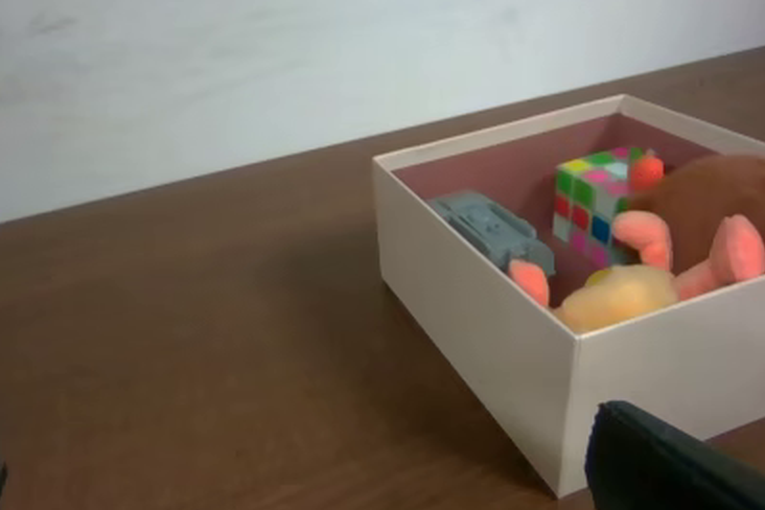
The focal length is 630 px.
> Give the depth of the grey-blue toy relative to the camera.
33.7 centimetres.
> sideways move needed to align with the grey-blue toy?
Right 10.9 centimetres.
